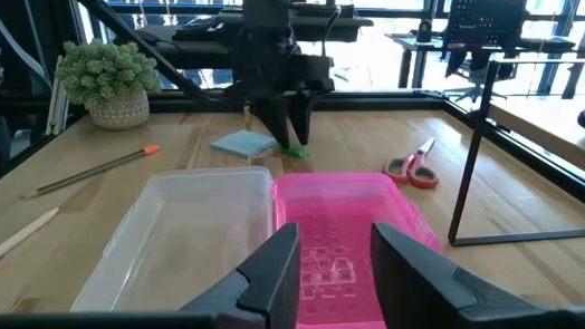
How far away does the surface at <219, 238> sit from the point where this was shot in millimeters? About 363 millimetres
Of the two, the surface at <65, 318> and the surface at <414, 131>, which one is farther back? The surface at <414, 131>
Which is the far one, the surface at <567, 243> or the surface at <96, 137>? The surface at <96, 137>
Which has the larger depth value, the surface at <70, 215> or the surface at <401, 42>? The surface at <401, 42>
